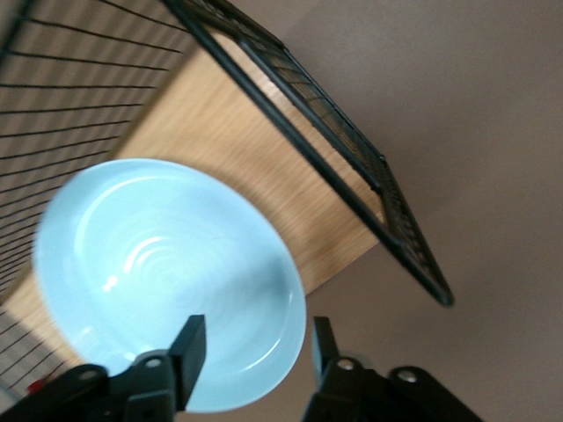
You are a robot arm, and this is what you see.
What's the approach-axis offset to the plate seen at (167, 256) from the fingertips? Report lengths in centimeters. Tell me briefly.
Approximately 7.5 cm.

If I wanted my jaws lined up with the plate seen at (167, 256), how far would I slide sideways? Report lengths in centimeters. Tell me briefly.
For the plate seen at (167, 256): 6.9 cm left.

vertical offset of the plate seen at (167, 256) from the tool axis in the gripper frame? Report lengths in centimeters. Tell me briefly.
Estimate: 2.1 cm up.

